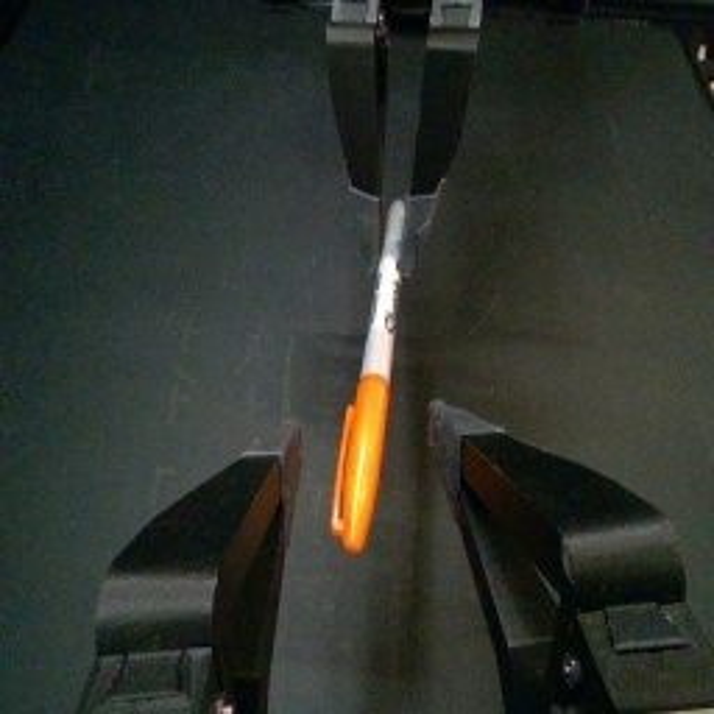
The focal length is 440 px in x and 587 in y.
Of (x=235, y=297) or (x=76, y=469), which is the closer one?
(x=76, y=469)

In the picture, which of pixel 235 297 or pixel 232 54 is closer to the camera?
pixel 235 297

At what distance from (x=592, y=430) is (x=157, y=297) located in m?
0.310

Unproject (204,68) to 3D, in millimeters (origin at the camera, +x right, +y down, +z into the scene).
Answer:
(-147, -215, 422)

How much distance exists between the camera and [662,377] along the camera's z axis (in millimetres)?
302

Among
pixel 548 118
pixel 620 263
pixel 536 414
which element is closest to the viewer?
pixel 536 414

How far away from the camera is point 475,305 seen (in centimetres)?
32.2

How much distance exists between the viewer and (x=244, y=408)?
0.285 metres

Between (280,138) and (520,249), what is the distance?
21.7cm

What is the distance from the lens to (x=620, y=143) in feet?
1.296

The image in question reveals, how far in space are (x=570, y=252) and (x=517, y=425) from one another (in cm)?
12.9

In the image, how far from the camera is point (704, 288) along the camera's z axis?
0.334m

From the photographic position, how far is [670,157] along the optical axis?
0.390 meters

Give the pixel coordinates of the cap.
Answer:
[363, 461]

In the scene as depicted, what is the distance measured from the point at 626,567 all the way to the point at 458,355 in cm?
24.5

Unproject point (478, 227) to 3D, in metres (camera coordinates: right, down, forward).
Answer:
(0.098, -0.081, 0.351)

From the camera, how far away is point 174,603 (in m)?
0.061

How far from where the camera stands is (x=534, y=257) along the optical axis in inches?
13.39
